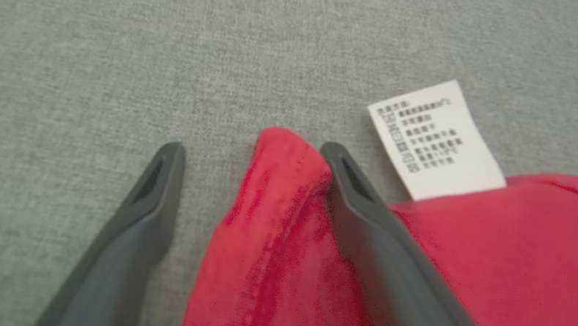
Q1. Can you estimate how far point (416, 254) is from the garment located at (563, 287)? Roughly is fine.
A1. 5 cm

Q2. Please tell me the depth of the garment located at (563, 287) as seen from the camera. Roughly is fine.
A2. 10 cm

Q3. Tell me how far it is between point (569, 9) and point (426, 289). Roughly is fine.
A3. 19 cm

Q4. Find the distance between point (334, 33) and point (502, 4). Roughly is fine.
A4. 10 cm

